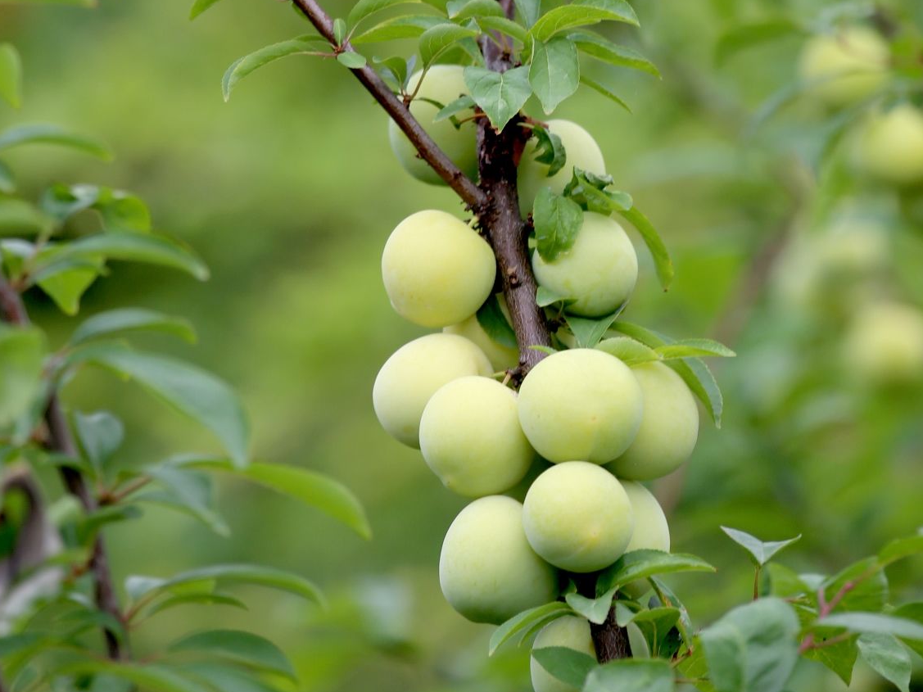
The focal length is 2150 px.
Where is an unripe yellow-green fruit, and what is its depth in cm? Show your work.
Location: (493, 564)
Opposite edges: (474, 501), (509, 619)
Size in pixels = √((509 − 474)² + (619 − 501)²) = 123 px
Actual size ≈ 3.5 cm
Distance from the camera = focal length × actual size ÷ size in pixels = 2150 × 3.5 ÷ 123 = 61.2 cm
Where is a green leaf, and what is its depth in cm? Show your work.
Location: (183, 392)
Opposite edges: (86, 344), (248, 431)
Size in pixels = √((248 − 86)² + (431 − 344)²) = 184 px
Actual size ≈ 5.5 cm
Distance from the camera = focal length × actual size ÷ size in pixels = 2150 × 5.5 ÷ 184 = 64.3 cm
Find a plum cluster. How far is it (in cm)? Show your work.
Location: (539, 430)
Opposite edges: (449, 86), (576, 638)
Size in pixels = √((576 − 449)² + (638 − 86)²) = 566 px
Actual size ≈ 16.5 cm
Distance from the camera = focal length × actual size ÷ size in pixels = 2150 × 16.5 ÷ 566 = 62.7 cm
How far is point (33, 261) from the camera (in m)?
0.698
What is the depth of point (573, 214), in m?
0.633
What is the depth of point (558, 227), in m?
0.630
